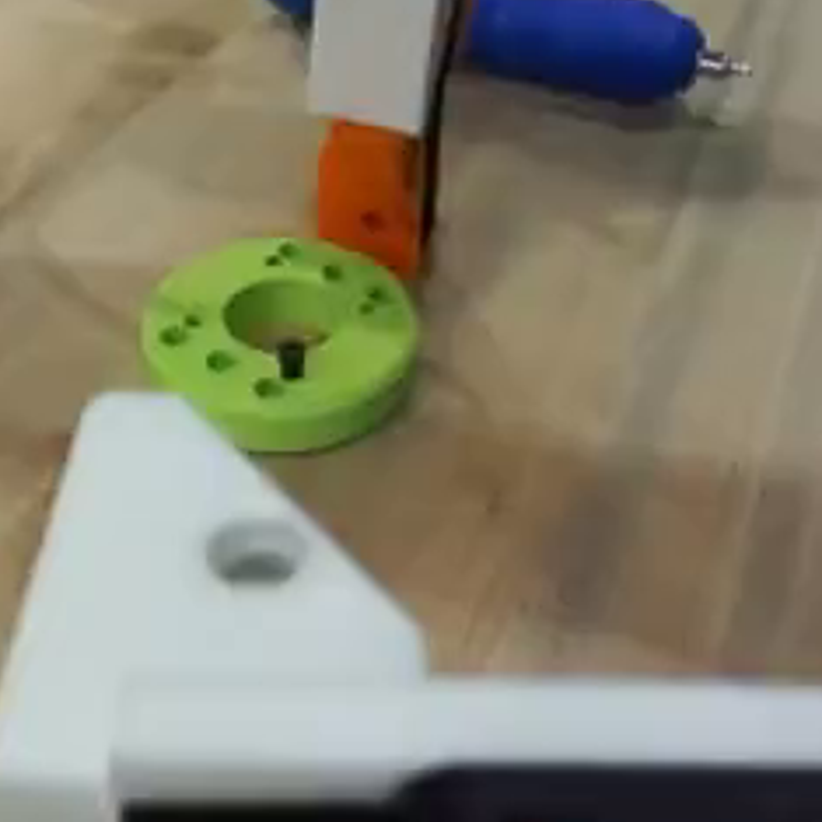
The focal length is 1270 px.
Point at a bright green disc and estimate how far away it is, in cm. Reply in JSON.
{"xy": [278, 316], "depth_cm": 42.4}
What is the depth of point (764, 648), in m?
0.341
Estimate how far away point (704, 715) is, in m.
0.106
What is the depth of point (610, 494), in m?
0.381
